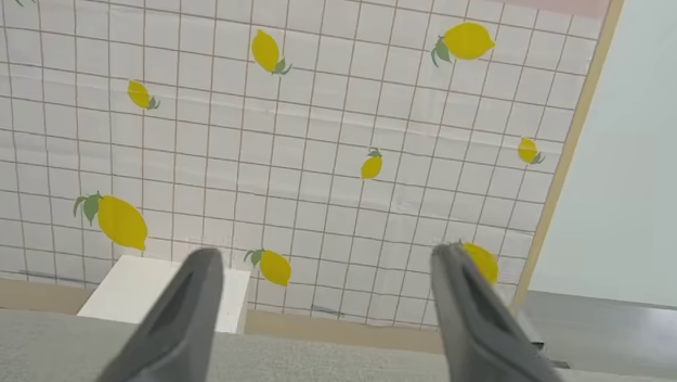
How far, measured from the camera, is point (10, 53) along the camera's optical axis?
73.8 centimetres

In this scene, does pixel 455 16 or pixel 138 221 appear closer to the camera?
pixel 455 16

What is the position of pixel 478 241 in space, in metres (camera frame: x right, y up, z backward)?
(0.230, -0.083, -0.882)

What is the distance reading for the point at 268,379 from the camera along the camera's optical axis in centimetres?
33.1

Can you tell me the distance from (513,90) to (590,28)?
0.13m

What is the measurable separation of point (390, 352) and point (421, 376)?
41mm

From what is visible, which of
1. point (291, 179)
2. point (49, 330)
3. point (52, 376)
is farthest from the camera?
point (291, 179)

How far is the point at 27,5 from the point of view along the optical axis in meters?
0.72

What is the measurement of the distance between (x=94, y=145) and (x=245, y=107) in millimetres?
243

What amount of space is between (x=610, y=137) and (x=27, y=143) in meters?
1.02

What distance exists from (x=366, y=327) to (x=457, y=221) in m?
0.25

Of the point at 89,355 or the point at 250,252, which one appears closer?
the point at 89,355

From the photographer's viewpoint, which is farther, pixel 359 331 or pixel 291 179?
pixel 359 331

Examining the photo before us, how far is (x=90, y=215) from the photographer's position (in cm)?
83.4

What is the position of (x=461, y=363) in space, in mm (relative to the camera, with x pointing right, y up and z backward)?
(20, -27, -83)

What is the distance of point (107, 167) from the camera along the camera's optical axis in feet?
2.64

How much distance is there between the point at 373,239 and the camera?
872mm

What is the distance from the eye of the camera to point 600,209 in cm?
107.1

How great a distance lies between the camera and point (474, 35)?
774 millimetres

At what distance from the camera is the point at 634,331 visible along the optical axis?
119.5cm

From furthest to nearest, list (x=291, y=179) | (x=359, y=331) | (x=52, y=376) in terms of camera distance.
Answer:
(x=359, y=331)
(x=291, y=179)
(x=52, y=376)

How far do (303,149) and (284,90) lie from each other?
0.305 ft

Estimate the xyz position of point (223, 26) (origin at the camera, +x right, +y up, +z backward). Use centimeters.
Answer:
(-16.2, 23.1, -74.6)
